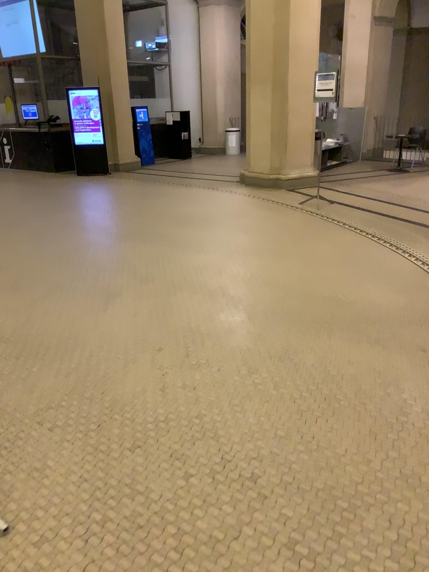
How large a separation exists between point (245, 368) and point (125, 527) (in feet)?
4.02

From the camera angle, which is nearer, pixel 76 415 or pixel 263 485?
pixel 263 485

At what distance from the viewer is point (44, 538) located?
172 centimetres

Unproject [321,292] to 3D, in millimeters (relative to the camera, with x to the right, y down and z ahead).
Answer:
(868, 104, 3803)

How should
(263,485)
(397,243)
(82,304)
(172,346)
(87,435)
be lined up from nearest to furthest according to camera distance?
(263,485)
(87,435)
(172,346)
(82,304)
(397,243)

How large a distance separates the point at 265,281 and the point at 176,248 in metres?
1.30

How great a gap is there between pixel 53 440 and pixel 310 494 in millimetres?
1191

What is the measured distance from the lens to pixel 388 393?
252 centimetres

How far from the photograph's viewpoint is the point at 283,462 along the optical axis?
6.74 ft

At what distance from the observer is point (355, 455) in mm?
2084

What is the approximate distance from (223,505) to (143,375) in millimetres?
1065

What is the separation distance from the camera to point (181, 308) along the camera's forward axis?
3629 millimetres

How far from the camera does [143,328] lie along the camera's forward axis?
131 inches

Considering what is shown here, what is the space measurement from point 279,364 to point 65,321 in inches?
63.4

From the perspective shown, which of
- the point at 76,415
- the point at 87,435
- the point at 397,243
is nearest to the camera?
the point at 87,435

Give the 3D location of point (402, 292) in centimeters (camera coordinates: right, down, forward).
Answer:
(150, 10, 376)

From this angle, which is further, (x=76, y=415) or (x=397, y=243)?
(x=397, y=243)

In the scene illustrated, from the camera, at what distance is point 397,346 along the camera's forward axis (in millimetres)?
2986

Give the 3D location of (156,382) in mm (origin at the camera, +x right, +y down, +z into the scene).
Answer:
(-324, 581, 2689)

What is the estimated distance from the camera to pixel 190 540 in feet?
5.56

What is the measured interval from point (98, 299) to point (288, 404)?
77.3 inches

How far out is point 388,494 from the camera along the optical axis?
1.88 metres
